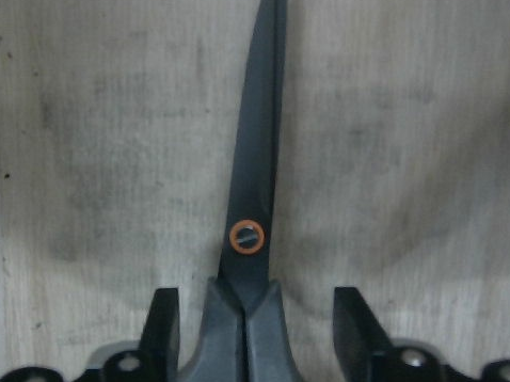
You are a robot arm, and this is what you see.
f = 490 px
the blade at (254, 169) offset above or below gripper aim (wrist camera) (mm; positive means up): 58
